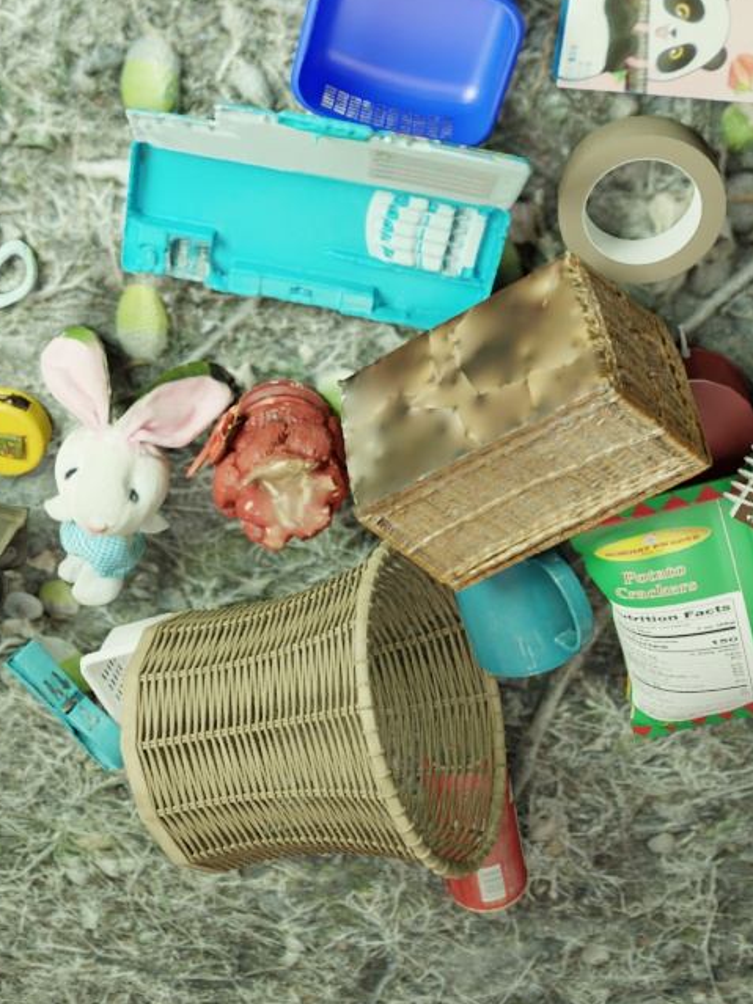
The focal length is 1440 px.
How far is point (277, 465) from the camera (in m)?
0.881
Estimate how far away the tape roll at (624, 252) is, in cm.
83.9
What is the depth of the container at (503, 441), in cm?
86.8
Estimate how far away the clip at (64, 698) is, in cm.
109.6
